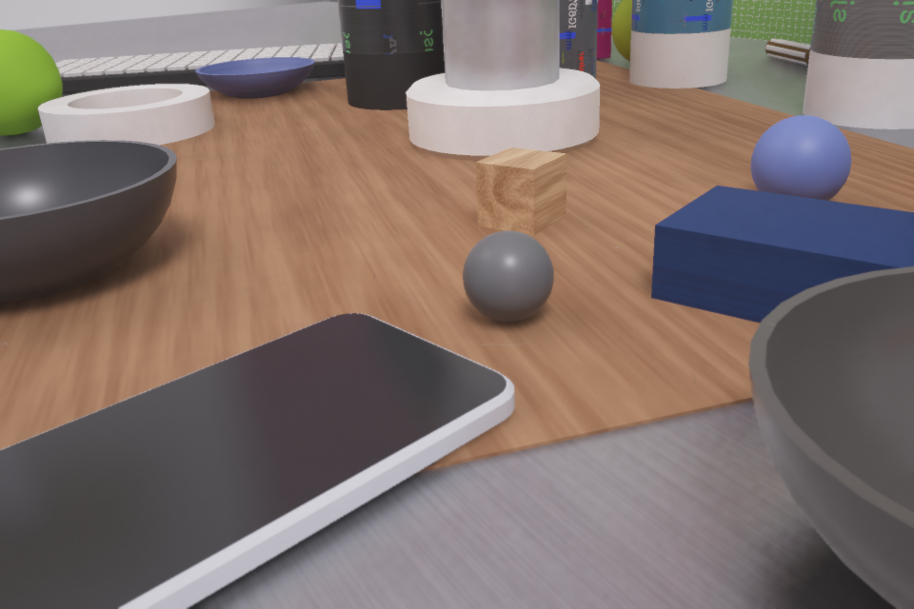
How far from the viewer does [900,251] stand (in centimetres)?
23.9

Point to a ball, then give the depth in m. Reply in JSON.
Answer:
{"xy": [802, 158], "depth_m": 0.333}

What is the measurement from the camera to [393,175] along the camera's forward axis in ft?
1.452

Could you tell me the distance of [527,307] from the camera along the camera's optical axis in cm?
25.7

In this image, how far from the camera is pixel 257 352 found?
240mm

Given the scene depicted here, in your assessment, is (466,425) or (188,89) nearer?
(466,425)

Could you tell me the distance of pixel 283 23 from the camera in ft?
4.351

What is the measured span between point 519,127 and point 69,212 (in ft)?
0.812

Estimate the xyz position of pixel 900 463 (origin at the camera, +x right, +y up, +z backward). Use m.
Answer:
(0.098, -0.035, -0.183)

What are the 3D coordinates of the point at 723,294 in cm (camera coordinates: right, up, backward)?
(8.5, 0.3, -26.4)

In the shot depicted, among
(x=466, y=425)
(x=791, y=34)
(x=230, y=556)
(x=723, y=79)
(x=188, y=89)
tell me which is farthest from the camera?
(x=791, y=34)

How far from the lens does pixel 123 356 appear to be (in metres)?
0.261

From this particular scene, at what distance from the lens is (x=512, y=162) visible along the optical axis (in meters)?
0.345

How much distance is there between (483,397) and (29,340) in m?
0.164

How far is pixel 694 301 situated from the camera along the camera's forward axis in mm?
271

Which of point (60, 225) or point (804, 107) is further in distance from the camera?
point (804, 107)

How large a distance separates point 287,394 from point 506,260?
0.079 metres

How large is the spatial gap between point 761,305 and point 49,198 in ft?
0.986
